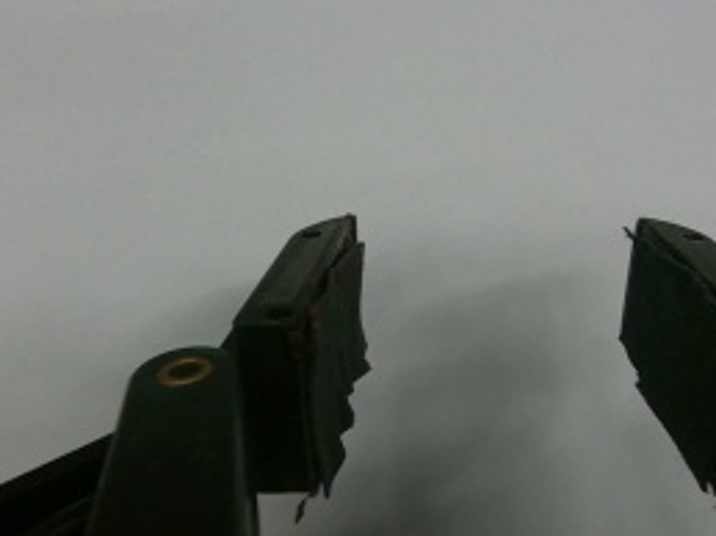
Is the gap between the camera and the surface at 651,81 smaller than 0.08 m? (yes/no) no
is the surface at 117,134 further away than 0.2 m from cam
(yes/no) no
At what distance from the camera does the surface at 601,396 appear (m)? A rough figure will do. 0.12
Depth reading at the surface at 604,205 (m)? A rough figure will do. 0.14
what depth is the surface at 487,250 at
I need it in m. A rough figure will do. 0.14
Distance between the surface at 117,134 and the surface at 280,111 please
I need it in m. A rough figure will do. 0.04
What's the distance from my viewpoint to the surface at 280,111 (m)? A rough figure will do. 0.16
